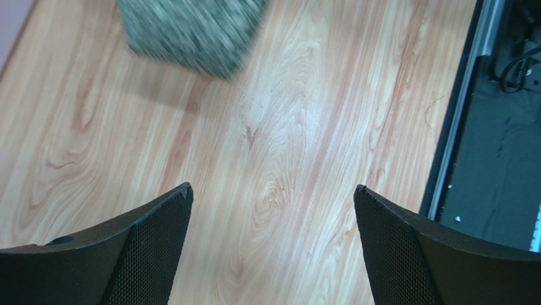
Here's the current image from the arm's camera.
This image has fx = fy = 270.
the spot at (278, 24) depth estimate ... 0.29 m.
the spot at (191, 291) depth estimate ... 0.27 m.
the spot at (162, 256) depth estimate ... 0.11 m.
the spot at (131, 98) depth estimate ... 0.26 m.
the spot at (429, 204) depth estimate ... 0.31 m.
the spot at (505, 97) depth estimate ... 0.32 m.
